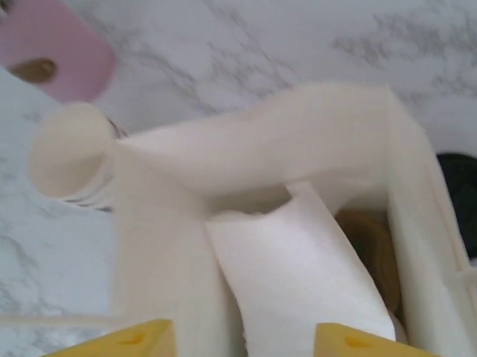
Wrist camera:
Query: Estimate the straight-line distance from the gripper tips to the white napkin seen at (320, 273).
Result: 4.4 in in a straight line.
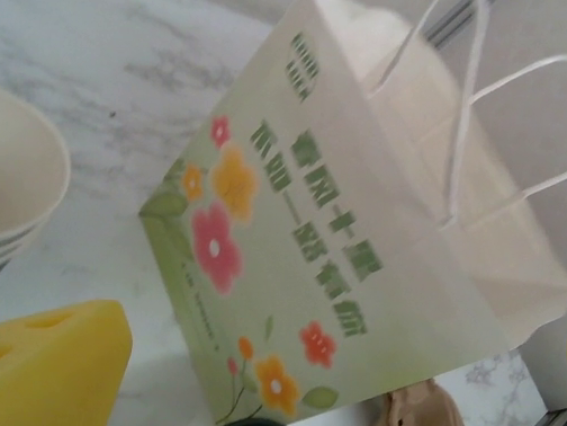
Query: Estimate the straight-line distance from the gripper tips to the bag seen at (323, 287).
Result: 6.5 in in a straight line.
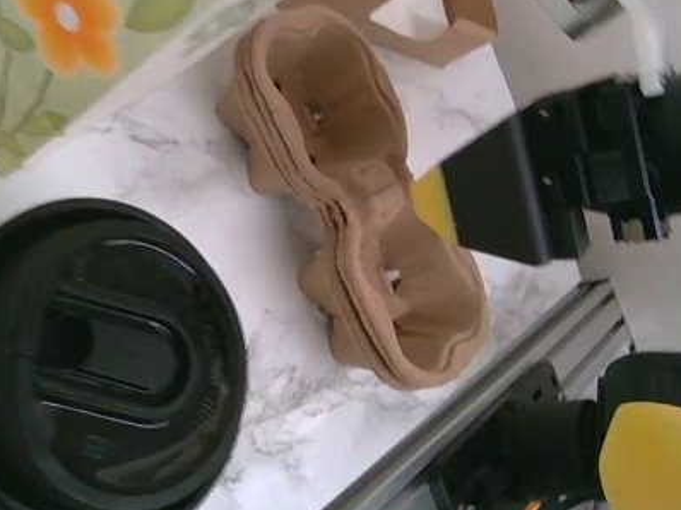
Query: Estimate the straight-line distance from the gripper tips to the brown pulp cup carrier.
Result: 12.9 in in a straight line.
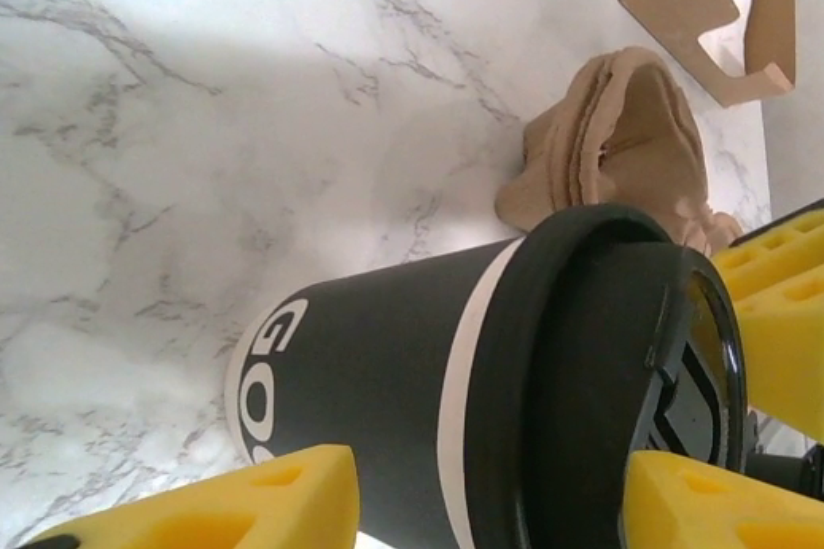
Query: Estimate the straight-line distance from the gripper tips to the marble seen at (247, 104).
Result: 5.6 in in a straight line.
